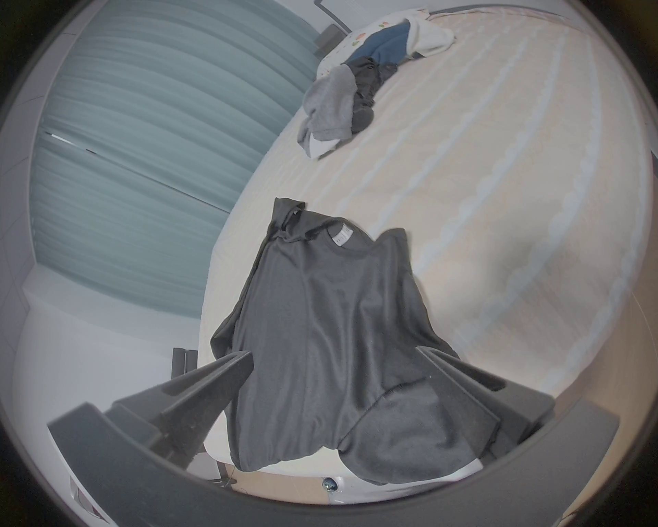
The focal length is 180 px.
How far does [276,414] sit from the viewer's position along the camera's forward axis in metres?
0.217

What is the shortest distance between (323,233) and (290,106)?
57.54 inches

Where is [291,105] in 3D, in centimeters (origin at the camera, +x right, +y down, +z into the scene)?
(-28.7, -123.2, 108.5)

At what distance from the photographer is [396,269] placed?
0.511ft

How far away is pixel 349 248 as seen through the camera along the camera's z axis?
8.91 inches

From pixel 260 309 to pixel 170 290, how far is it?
2.164 m

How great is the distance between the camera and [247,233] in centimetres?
61.1

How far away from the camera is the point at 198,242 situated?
1.486 m

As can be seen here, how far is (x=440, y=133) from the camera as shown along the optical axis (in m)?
0.172

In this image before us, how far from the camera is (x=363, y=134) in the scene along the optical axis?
29.1 cm

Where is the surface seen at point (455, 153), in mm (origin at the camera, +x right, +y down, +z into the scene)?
(143, -124, 153)

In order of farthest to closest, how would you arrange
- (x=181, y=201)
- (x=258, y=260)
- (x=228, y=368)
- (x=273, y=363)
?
(x=181, y=201) → (x=258, y=260) → (x=273, y=363) → (x=228, y=368)

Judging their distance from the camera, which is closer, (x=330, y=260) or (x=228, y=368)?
(x=228, y=368)

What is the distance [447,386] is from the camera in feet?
0.183

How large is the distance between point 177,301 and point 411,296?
258.3 centimetres

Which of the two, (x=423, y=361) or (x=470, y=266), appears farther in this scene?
(x=470, y=266)

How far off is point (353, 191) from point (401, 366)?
234 mm

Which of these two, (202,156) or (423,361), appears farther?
(202,156)

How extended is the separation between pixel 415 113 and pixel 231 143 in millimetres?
1441

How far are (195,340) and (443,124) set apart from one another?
2795mm

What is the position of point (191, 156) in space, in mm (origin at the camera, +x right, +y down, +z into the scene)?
(-1058, -834, 1030)

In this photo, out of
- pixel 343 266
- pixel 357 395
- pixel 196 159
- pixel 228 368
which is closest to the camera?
pixel 228 368

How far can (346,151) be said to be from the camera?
0.309m
